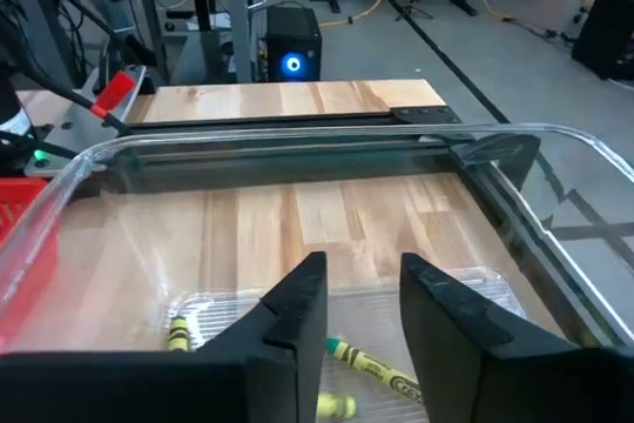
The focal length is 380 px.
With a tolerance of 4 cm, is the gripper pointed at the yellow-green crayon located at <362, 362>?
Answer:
no
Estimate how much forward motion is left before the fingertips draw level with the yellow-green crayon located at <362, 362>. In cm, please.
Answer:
about 5.8 cm
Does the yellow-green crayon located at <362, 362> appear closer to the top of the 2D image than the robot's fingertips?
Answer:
no
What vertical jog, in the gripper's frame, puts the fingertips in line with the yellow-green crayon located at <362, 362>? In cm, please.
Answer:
down: 8.5 cm
